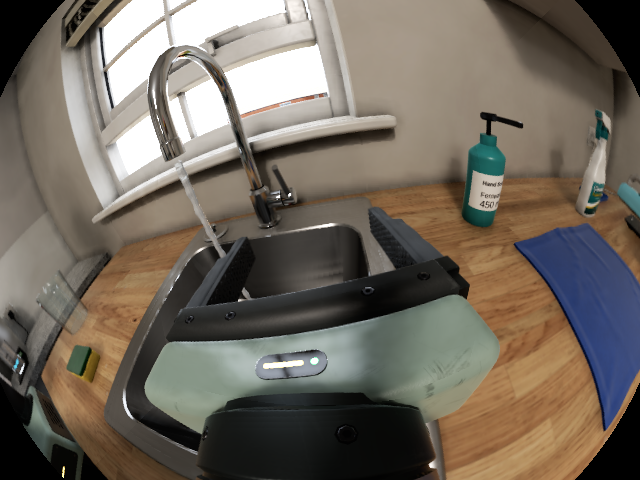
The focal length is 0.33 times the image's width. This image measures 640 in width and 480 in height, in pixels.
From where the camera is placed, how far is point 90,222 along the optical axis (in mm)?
516

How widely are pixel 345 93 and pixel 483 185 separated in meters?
0.369

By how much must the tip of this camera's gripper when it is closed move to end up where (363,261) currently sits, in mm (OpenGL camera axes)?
(78, -39, -142)

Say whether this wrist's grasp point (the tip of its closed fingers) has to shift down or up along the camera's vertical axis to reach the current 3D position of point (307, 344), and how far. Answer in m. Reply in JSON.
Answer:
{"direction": "down", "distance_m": 0.033}

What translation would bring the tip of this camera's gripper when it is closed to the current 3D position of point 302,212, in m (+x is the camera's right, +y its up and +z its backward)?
(-0.028, 0.054, -0.262)

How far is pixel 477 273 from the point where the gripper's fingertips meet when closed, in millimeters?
231

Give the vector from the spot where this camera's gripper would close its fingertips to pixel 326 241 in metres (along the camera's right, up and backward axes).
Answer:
(0.022, -0.008, -0.221)

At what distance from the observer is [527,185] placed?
0.373m

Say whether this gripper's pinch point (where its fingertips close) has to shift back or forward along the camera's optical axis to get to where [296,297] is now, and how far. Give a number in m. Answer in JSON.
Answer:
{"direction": "back", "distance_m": 0.112}

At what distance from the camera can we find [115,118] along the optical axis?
1.266 feet

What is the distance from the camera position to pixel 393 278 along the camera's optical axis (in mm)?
70

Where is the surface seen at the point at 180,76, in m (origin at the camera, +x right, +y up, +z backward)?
(-0.377, 0.441, -0.358)

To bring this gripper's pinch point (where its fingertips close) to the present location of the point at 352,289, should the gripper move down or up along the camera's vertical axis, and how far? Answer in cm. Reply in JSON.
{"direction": "down", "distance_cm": 2.2}

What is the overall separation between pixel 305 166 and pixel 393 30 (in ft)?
1.186

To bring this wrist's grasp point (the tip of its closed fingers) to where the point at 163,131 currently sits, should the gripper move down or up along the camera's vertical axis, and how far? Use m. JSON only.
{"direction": "up", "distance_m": 0.100}

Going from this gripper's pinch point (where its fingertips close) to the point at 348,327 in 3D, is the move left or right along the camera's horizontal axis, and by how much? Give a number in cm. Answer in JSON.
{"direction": "right", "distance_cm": 1.8}

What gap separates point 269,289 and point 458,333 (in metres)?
0.478

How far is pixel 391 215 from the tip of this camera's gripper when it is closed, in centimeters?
24.2

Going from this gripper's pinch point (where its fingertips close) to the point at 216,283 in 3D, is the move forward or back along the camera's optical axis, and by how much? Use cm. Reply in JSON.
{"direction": "back", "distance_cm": 6.9}

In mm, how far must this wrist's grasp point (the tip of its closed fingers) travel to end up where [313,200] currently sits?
315
